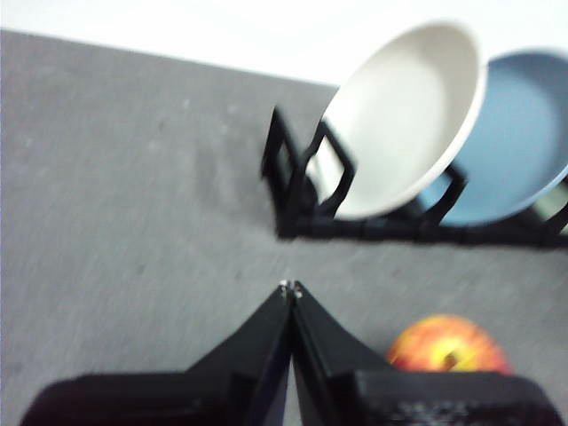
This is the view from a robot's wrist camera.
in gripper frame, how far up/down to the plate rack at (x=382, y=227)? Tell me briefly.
The gripper should go 8.0 centimetres down.
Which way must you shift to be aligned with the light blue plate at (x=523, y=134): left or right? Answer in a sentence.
The light blue plate at (x=523, y=134) lies to the gripper's right.
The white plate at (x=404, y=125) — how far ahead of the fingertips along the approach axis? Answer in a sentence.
Along where the gripper points, the separation between its tips and the white plate at (x=404, y=125) is 29.6 centimetres.
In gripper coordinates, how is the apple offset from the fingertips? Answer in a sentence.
The hand-frame displacement from the fingertips to the apple is 9.0 centimetres to the right, 8.1 centimetres down and 7.8 centimetres forward.
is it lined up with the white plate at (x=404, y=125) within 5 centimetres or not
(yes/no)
No.
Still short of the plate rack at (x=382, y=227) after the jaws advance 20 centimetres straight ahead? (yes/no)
Yes.
